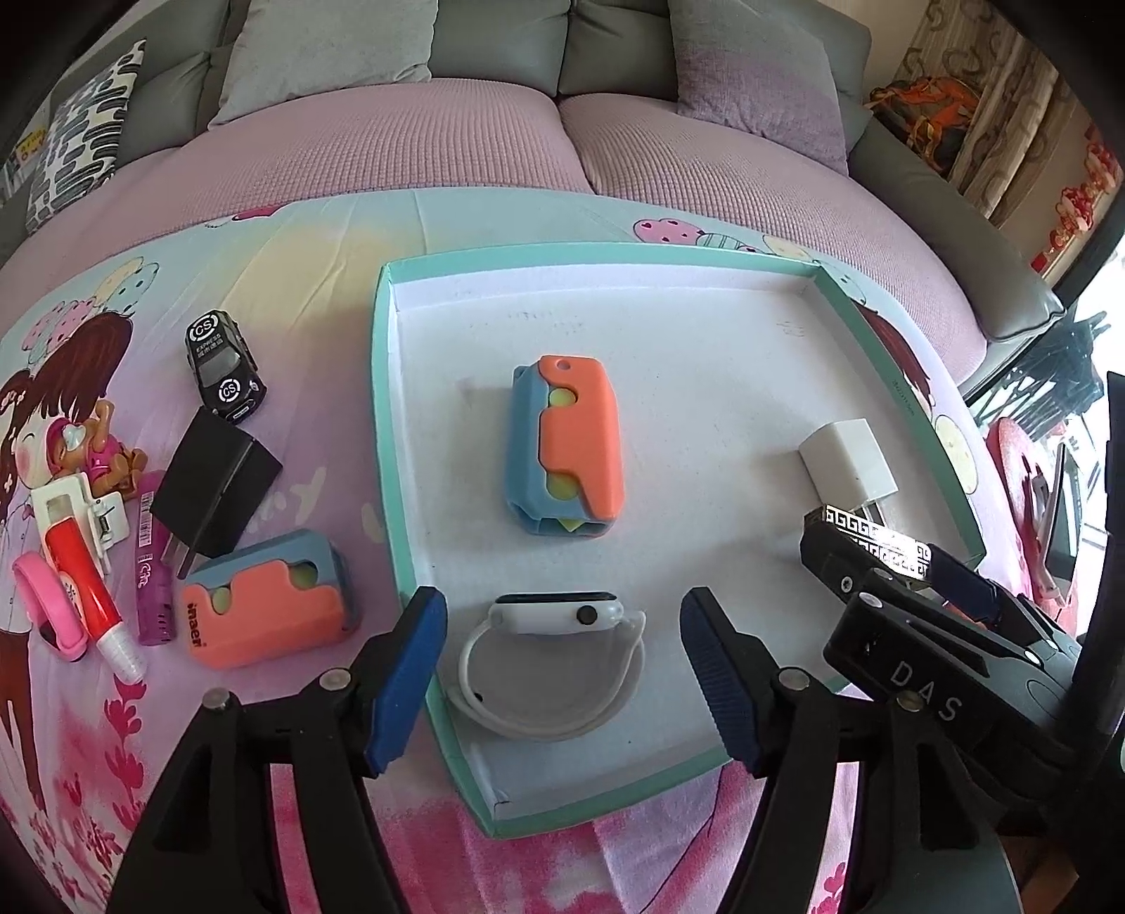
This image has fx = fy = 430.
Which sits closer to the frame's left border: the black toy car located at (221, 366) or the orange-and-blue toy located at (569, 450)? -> the black toy car
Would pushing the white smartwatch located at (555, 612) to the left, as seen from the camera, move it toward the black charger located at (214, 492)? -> yes
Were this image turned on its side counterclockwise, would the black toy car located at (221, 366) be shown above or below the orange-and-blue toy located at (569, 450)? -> below
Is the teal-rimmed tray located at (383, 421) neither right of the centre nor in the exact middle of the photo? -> yes
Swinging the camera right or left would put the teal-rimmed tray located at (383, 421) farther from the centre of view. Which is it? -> right
